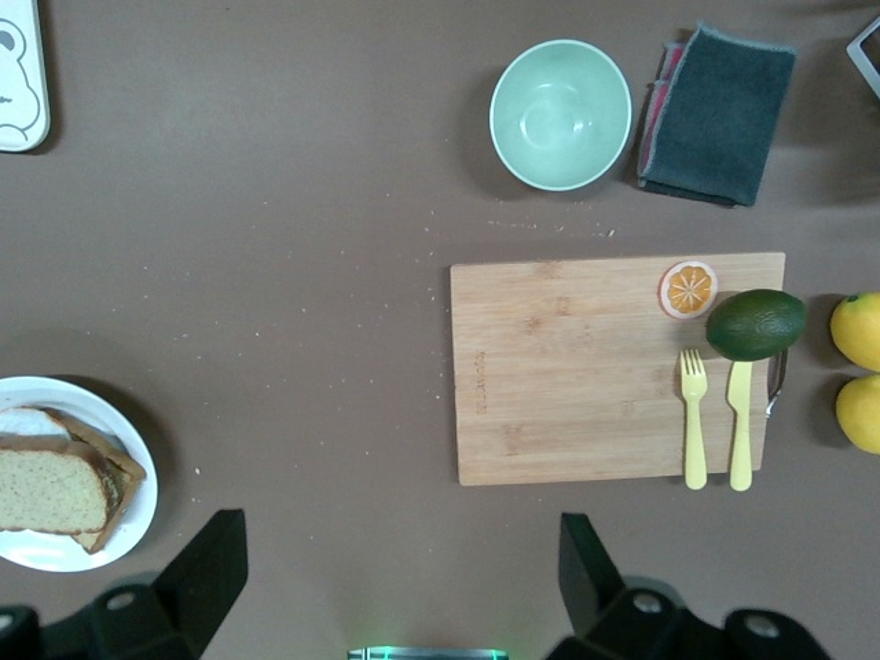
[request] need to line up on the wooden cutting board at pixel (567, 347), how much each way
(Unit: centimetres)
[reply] 13.8 centimeters right; 0.2 centimeters up
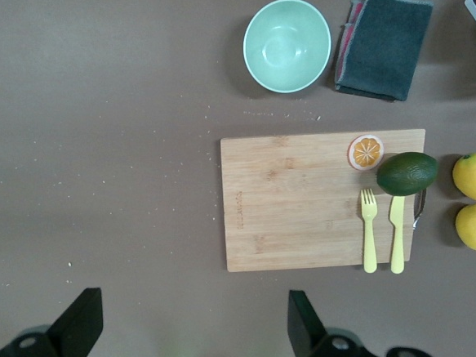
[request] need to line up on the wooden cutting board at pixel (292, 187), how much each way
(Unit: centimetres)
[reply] 13.5 centimeters right; 1.0 centimeters up
